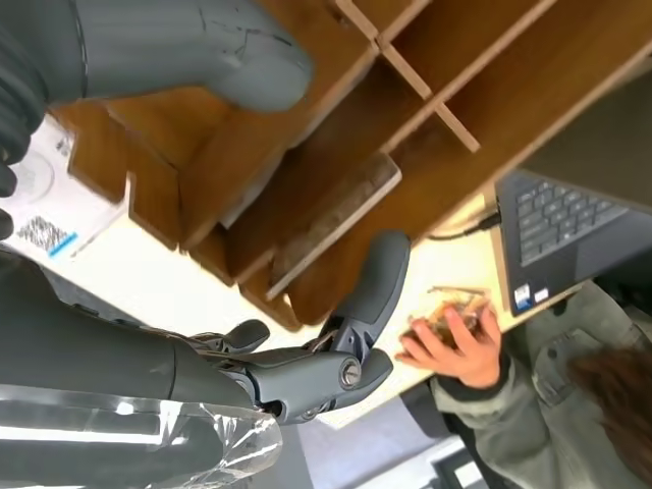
0.4 meters — is the printed code located at (41, 234) closer than that to the camera?
=> yep
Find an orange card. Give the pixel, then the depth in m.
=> I can't see the orange card here.
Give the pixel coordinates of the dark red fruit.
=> I can't spot any dark red fruit.
I'd like to know the distance between the spot at (156, 144) and the spot at (51, 169). Reply in plain English.
=> It's about 0.065 meters.
